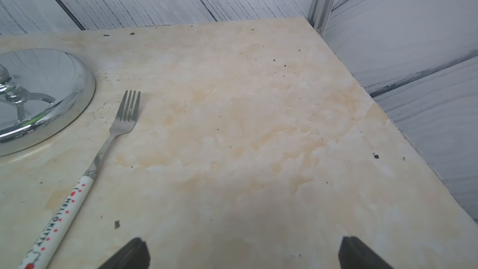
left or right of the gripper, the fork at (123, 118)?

left

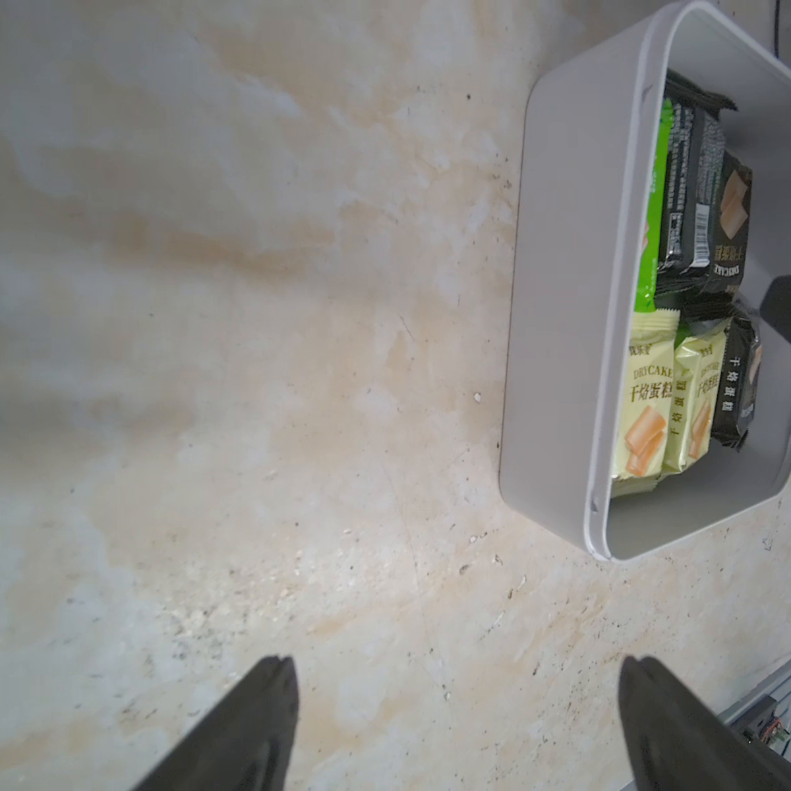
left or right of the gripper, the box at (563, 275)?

right

